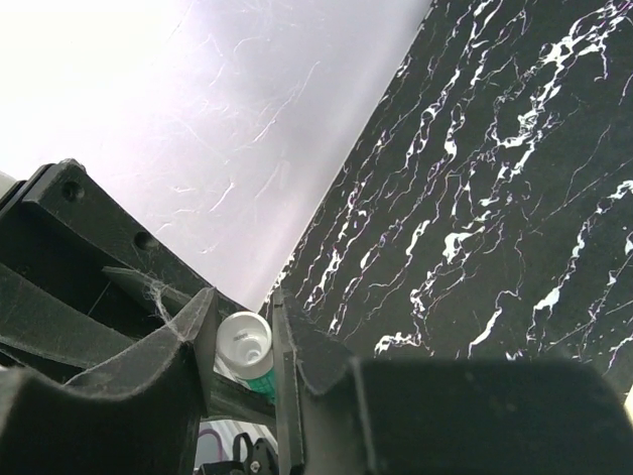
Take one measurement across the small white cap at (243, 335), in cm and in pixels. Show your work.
Physical span ≈ 2.2 cm
Edge pixels: (243, 312), (245, 378)
Span in pixels = √((245 − 243)² + (378 − 312)²) = 66 px
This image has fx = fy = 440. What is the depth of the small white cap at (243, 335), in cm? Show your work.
Distance from the camera = focal length × physical span ÷ span in pixels = 440 × 2.2 ÷ 66 = 14.7 cm
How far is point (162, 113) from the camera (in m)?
0.610
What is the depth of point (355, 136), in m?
0.734
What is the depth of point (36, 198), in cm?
15.3
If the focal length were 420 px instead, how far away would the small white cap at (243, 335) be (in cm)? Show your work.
Distance from the camera = focal length × physical span ÷ span in pixels = 420 × 2.2 ÷ 66 = 14.0 cm
